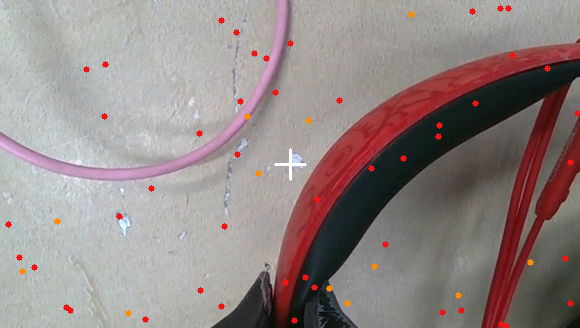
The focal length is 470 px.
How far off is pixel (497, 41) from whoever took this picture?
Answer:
Looks like 7.2 in.
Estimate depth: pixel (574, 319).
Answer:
Around 7.5 in.
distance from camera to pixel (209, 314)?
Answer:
Pixel (209, 314) sits about 7.4 in away.
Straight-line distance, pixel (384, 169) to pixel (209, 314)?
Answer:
roughly 4.5 in
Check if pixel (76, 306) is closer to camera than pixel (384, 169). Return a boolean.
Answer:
false
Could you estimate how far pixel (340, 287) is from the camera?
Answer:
The camera is 7.4 in from pixel (340, 287).
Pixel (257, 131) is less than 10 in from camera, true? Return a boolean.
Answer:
true
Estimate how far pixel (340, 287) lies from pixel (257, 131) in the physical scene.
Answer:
Around 2.8 in, point to point.
